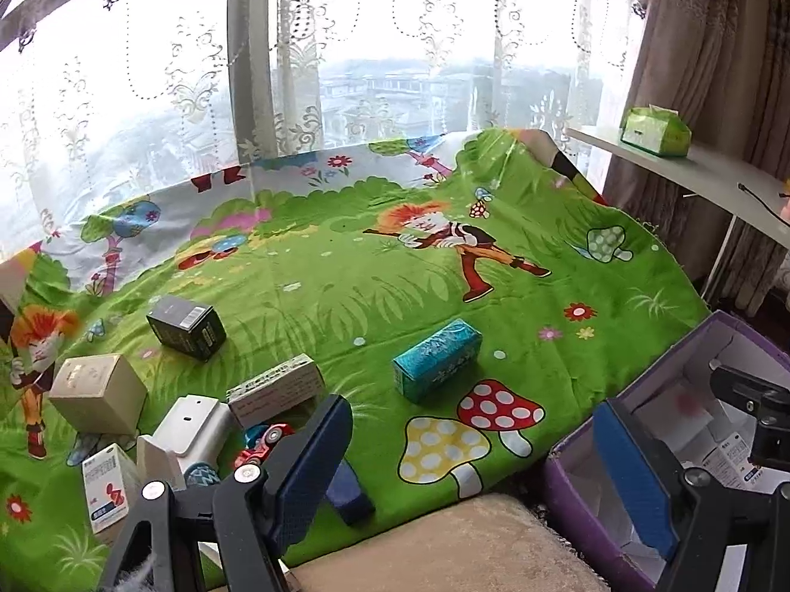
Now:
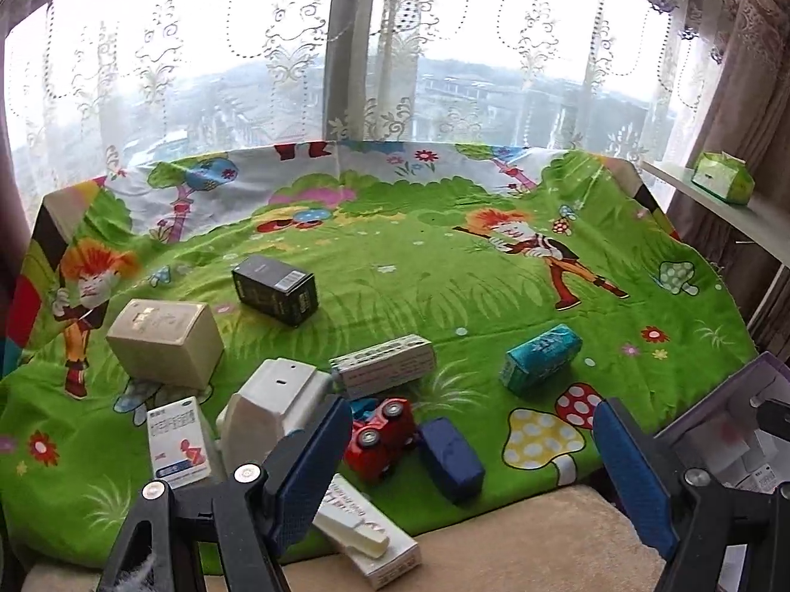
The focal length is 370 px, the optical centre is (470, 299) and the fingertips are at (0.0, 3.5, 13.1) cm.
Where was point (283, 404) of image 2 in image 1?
[186, 441]
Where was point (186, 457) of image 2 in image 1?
[111, 499]
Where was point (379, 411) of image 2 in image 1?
[263, 439]
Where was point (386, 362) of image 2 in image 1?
[271, 388]
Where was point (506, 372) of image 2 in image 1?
[397, 380]
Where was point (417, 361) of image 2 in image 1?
[302, 382]
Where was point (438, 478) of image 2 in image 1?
[326, 501]
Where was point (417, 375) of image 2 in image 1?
[307, 395]
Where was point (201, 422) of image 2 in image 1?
[122, 466]
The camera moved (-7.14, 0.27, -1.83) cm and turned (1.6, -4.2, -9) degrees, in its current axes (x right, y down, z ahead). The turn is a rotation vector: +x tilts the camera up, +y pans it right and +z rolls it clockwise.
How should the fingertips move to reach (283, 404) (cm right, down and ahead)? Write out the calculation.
In image 1: (186, 441)
Lens distortion: too large to triangulate
Depth ~ 21.7 cm
Right of the camera ~ -12.5 cm
Down from the camera ~ 7.0 cm
Offset = (right, down, depth) - fingertips = (-12.5, 7.0, 21.7) - (0.0, 3.5, 13.1) = (-12.5, 3.5, 8.6) cm
Would closing now pinch that exact spot? no
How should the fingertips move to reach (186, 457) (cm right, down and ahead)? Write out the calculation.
In image 1: (111, 499)
Lens distortion: too large to triangulate
Depth ~ 14.9 cm
Right of the camera ~ -16.2 cm
Down from the camera ~ 9.0 cm
Offset = (right, down, depth) - fingertips = (-16.2, 9.0, 14.9) - (0.0, 3.5, 13.1) = (-16.2, 5.5, 1.8) cm
Would closing now pinch that exact spot? no
